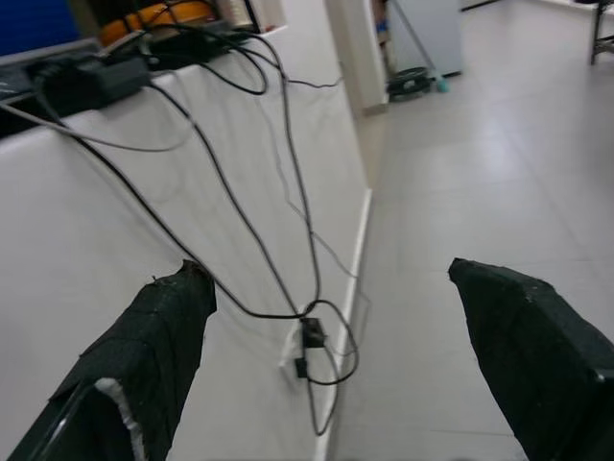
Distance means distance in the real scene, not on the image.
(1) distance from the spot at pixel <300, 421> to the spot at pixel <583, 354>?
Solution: The distance is about 80.0 centimeters.
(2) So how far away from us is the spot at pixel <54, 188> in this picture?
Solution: Depth: 31.5 centimeters.
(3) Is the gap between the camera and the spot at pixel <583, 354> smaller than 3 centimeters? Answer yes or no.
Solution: no
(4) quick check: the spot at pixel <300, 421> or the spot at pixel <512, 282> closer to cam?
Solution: The spot at pixel <512, 282> is closest.
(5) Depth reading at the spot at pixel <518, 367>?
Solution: Approximately 7.6 centimeters.
